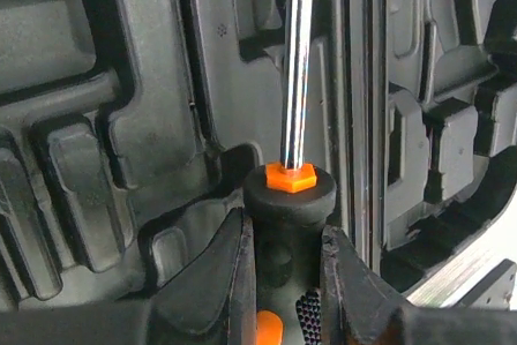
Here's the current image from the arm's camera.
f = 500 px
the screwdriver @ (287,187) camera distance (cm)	12.6
